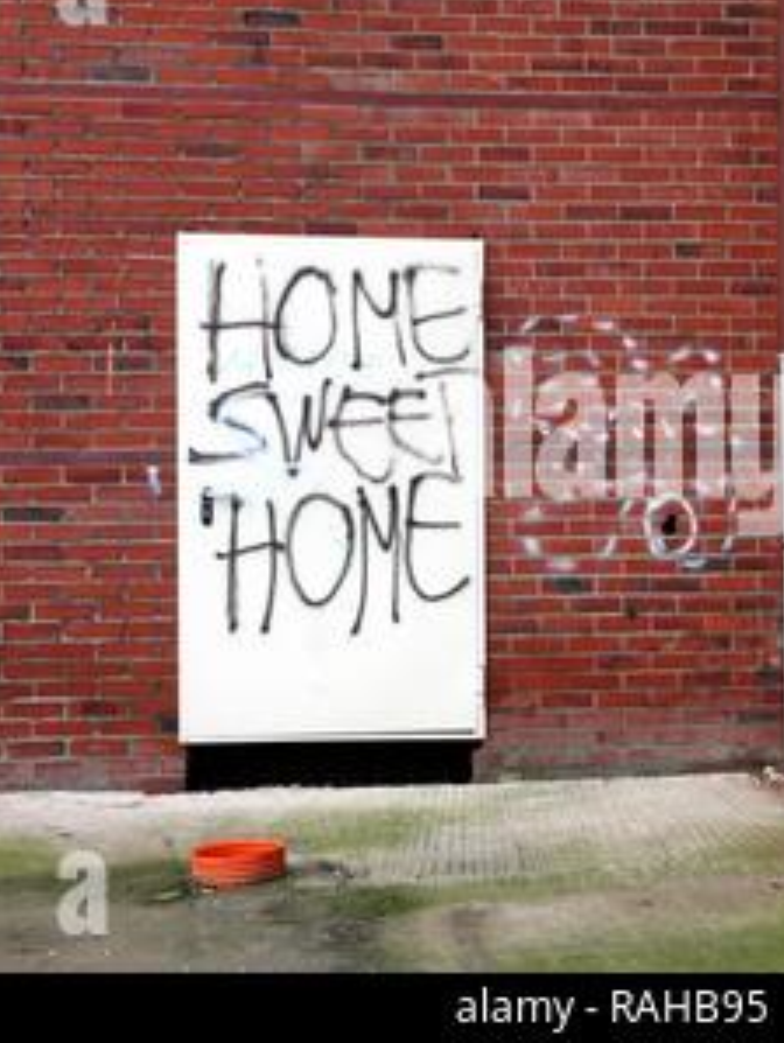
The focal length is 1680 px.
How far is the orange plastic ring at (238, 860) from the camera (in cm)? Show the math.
Opposite edges: (188, 866), (288, 857)
Actual size ≈ 32.2 cm
Size in the image = √((288 − 188)² + (866 − 857)²) = 100 px
Depth = focal length × actual size ÷ size in the image = 1680 × 32.2 ÷ 100 = 541.0 cm
